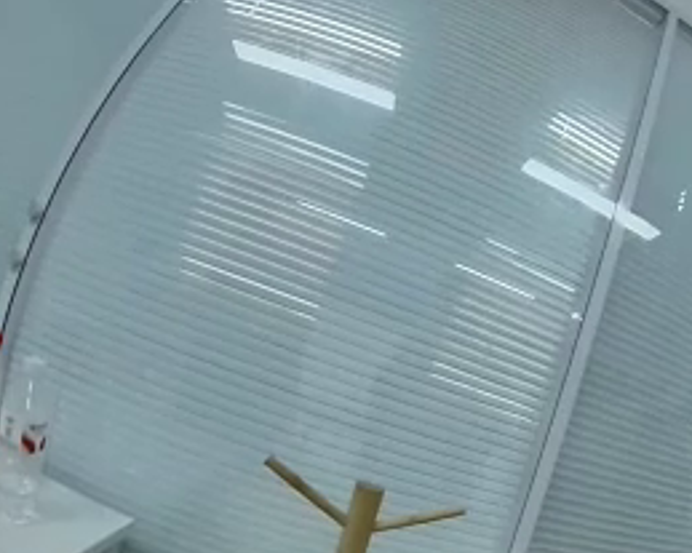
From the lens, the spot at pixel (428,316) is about 72.6cm away.
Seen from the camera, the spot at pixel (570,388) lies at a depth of 65.3cm.
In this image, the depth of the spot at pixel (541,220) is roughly 75.4cm.
